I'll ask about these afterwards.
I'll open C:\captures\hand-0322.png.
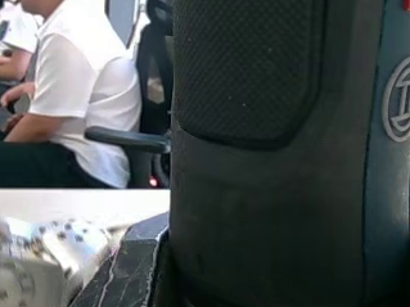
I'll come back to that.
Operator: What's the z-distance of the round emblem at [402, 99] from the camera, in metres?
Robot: Depth: 0.062 m.
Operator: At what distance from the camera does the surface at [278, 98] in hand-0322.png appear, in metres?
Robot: That's 0.061 m.
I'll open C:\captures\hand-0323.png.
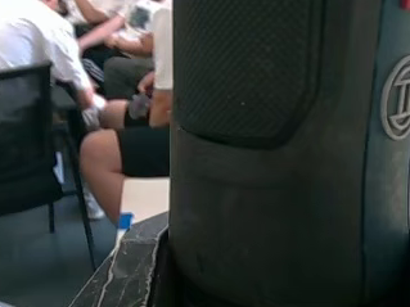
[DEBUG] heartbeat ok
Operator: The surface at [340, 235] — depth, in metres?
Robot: 0.067 m.
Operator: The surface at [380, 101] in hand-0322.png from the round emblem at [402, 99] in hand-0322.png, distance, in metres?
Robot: They're about 0.004 m apart.
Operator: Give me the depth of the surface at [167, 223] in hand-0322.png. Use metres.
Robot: 0.084 m from the camera.
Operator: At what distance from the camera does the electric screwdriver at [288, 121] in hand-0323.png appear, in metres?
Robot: About 0.063 m.
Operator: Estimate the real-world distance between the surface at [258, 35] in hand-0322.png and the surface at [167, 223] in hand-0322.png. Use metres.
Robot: They're about 0.037 m apart.
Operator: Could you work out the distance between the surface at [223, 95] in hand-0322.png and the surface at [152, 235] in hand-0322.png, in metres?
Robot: 0.027 m or so.
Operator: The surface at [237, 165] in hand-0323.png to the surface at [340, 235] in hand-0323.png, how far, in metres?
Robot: Somewhere around 0.017 m.
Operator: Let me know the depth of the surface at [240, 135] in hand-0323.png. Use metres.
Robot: It's about 0.065 m away.
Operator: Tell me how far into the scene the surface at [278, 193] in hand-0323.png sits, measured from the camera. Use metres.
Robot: It's 0.065 m away.
